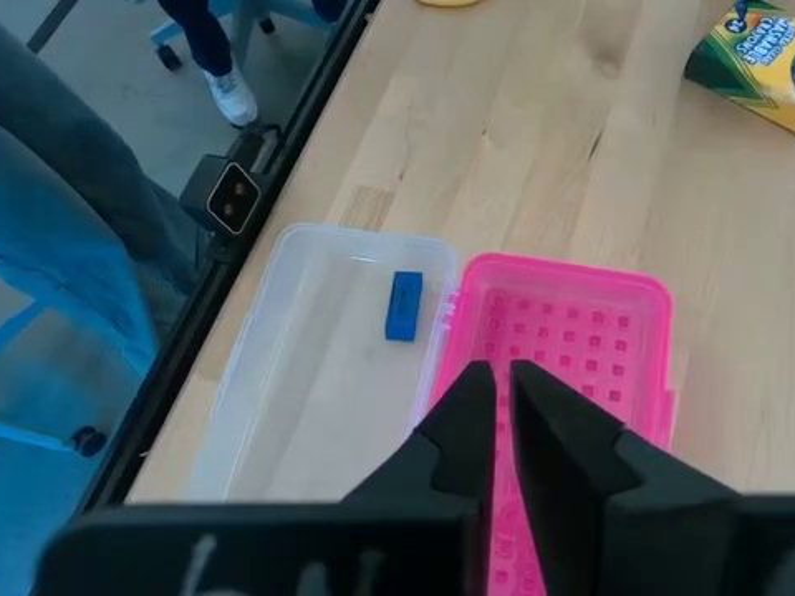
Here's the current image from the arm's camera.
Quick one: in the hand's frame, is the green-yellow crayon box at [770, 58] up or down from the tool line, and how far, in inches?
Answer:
3.2 inches up.
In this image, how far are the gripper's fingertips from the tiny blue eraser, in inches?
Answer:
10.5 inches.
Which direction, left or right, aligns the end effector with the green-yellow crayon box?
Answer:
Right.
